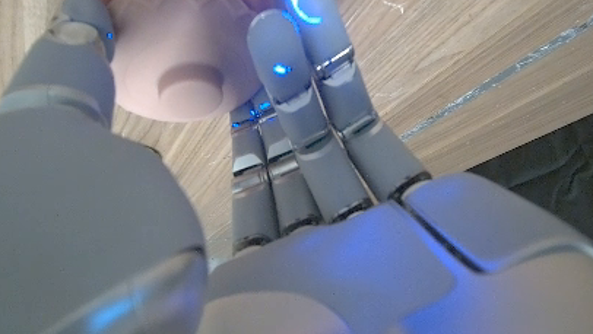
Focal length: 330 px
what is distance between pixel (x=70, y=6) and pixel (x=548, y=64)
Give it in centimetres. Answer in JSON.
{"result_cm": 36.7}

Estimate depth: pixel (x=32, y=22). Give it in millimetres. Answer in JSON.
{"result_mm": 160}

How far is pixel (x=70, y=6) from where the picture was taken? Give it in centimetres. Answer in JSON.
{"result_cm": 9.4}

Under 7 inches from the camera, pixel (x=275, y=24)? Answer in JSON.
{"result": true}

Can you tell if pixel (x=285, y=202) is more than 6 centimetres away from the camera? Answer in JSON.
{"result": true}

